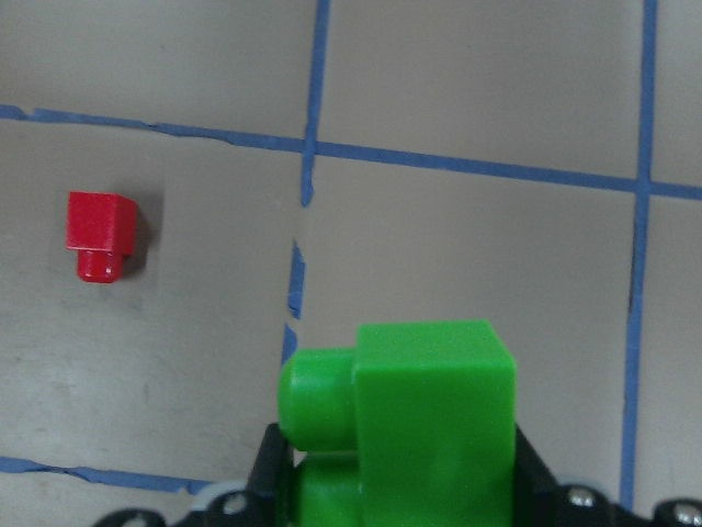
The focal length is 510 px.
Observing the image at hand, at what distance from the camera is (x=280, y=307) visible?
1.165 ft

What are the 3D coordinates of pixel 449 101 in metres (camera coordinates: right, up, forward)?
(0.069, 0.117, 0.368)

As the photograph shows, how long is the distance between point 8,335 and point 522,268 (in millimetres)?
361

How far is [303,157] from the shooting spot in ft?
1.190

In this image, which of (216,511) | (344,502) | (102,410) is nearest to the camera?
(216,511)

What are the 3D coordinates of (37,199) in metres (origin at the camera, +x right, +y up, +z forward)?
(-0.222, 0.045, 0.358)

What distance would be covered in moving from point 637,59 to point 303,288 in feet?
0.971

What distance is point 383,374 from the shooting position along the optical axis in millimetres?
118

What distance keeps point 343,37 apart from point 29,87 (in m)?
0.228

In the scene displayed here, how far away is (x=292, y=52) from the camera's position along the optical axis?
36.8cm

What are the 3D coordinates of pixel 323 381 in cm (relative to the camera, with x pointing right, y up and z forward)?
(-0.8, -3.1, 13.2)

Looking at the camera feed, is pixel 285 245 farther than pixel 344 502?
Yes

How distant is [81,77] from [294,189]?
6.79 inches

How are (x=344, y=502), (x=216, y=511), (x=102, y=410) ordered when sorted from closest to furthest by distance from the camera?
(x=216, y=511), (x=344, y=502), (x=102, y=410)

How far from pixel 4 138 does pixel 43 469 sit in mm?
232

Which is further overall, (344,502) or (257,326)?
(257,326)

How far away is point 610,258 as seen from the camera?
362 millimetres

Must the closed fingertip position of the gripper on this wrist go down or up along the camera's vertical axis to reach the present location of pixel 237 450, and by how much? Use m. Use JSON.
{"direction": "down", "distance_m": 0.070}

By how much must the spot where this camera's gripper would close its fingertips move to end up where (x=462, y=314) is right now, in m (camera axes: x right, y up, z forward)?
(0.065, 0.022, 0.197)

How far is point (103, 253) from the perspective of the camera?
32.7 centimetres

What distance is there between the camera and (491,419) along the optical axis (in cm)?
12.0

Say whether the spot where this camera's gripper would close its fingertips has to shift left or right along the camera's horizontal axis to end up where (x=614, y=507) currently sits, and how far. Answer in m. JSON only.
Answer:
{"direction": "right", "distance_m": 0.044}

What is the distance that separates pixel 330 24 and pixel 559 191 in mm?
204

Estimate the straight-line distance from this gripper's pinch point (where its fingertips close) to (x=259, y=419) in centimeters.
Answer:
21.0

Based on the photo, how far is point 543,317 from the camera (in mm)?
358

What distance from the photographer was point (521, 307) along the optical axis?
0.358 metres

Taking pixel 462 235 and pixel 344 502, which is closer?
pixel 344 502
